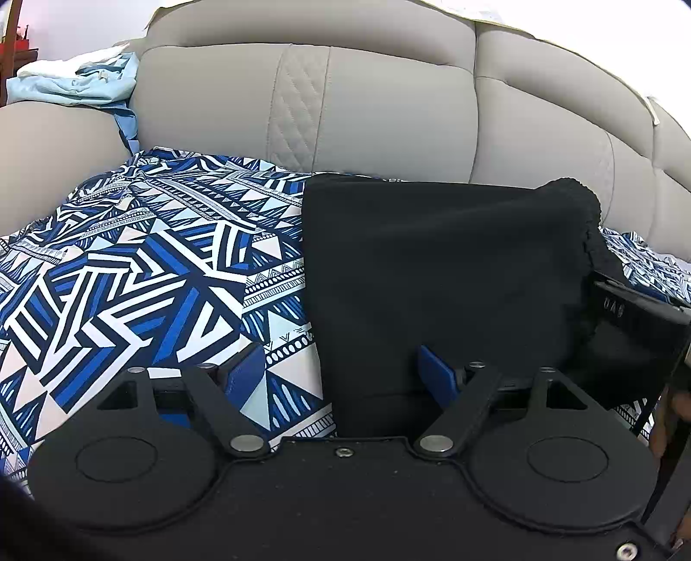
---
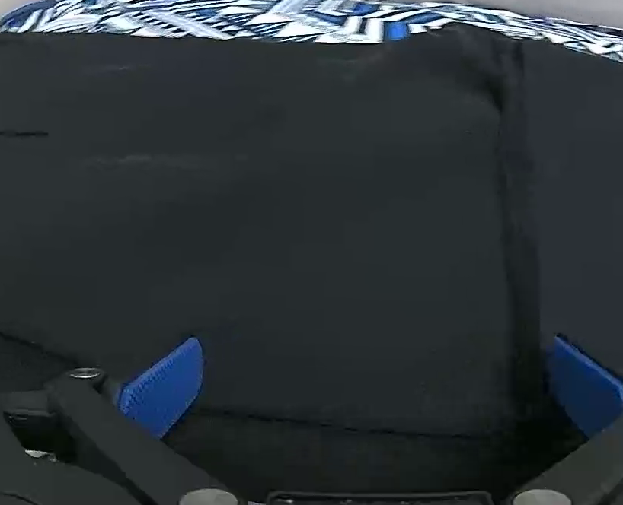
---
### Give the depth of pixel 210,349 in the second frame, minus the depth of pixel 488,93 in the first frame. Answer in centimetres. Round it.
-35 cm

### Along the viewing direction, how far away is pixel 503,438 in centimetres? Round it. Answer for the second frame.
14 cm

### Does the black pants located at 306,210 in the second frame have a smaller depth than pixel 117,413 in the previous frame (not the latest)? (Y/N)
N

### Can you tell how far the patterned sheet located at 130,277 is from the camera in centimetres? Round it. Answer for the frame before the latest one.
19 cm

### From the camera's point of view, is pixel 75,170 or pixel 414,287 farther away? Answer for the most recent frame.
Pixel 75,170

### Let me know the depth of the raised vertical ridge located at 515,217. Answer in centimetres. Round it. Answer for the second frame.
19 cm

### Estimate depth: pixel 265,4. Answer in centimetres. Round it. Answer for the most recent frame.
41 cm

